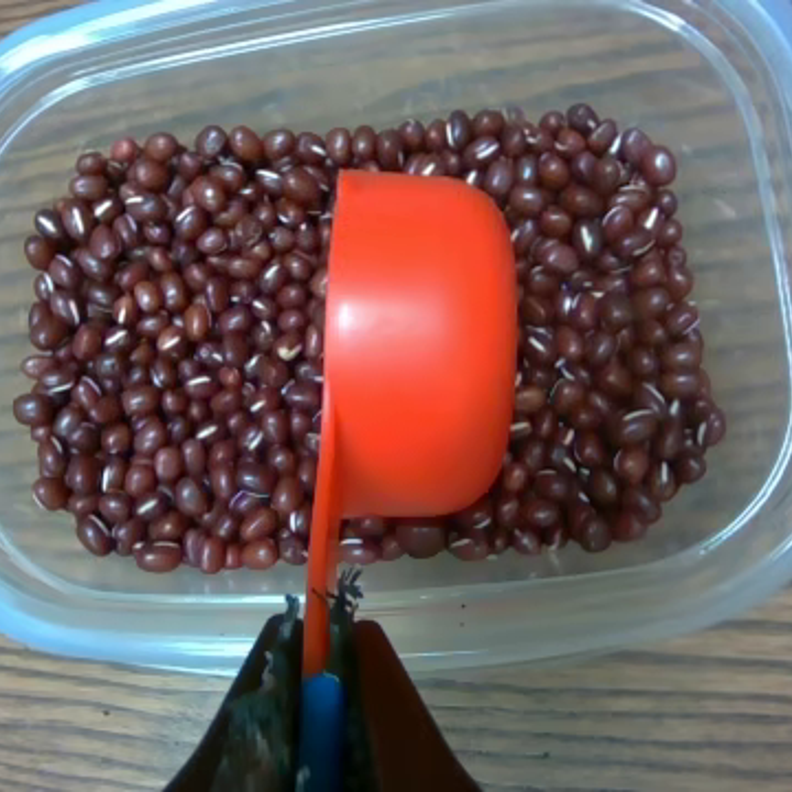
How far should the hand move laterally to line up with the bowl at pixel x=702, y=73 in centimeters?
Should be 9.0 cm to the right.

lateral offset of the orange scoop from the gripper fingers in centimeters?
1.1 cm to the right, more or less.

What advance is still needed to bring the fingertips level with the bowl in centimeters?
Estimated 12.4 cm.

